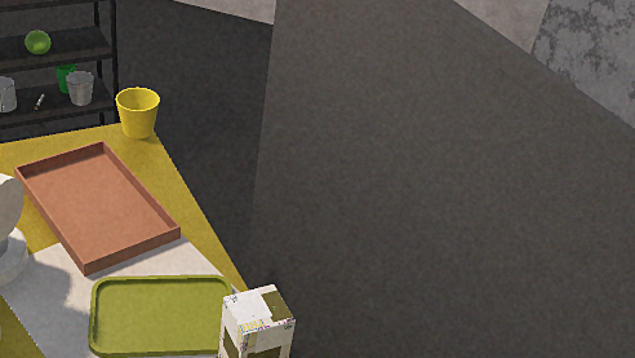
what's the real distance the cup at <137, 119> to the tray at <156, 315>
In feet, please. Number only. 1.6
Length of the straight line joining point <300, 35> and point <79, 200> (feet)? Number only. 1.9
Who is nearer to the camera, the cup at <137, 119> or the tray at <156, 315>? tray
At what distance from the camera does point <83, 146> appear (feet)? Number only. 4.7
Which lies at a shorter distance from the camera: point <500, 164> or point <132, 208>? point <500, 164>
